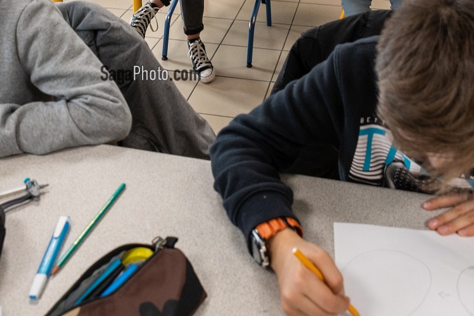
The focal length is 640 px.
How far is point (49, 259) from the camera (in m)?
0.82
